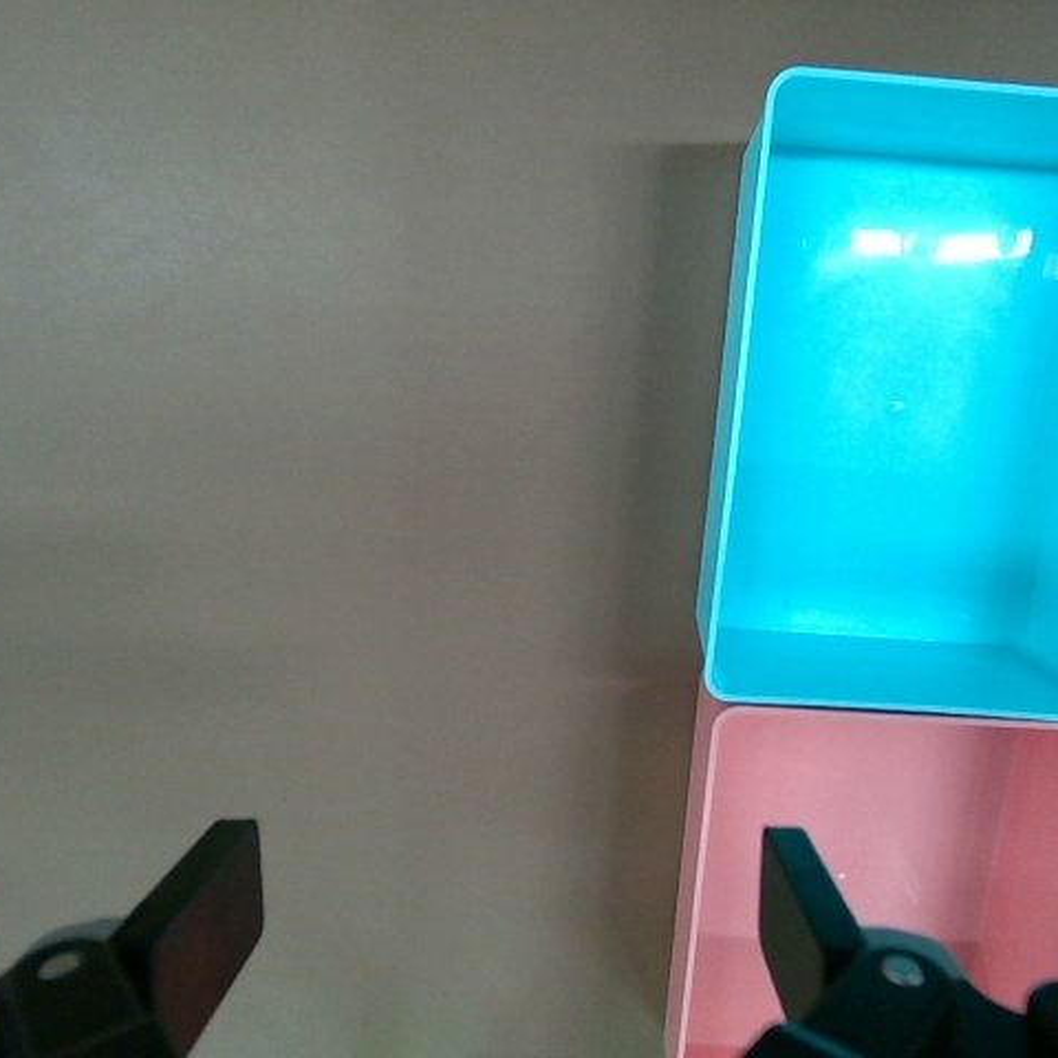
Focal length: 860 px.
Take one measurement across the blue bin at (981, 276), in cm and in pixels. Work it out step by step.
True size ≈ 32.4 cm
Edges: (943, 711), (1008, 84)
Apparent size = √((1008 − 943)² + (711 − 84)²) = 630 px
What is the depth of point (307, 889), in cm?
59.7
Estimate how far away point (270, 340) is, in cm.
52.1
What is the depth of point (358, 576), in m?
0.551
